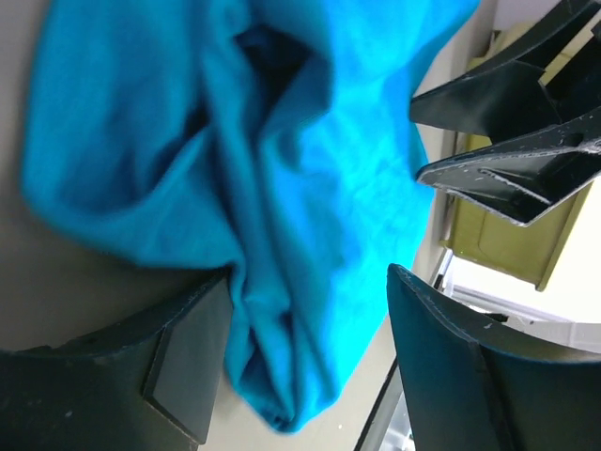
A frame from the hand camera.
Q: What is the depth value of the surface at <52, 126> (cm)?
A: Approximately 7.7 centimeters.
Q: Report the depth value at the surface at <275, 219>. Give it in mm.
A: The depth is 117 millimeters.
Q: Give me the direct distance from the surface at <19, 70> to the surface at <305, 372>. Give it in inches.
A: 5.1 inches
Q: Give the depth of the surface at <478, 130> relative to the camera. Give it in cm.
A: I'd say 27.2 centimeters.
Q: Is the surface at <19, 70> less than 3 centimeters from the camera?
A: no
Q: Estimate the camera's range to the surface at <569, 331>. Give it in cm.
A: Its depth is about 50.8 centimeters.
